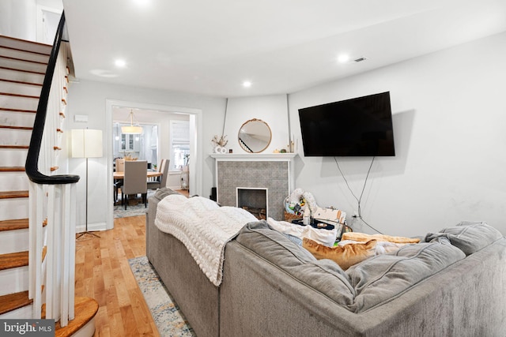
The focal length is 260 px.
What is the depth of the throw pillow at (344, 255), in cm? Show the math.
Edge pixels: (302, 246), (375, 248)
True size: about 35.5 cm
Size in the image = sqrt((375 - 302)^2 + (248 - 246)^2) = 73 px
Depth = focal length * true size / size in the image = 260 * 35.5 / 73 = 126.4 cm
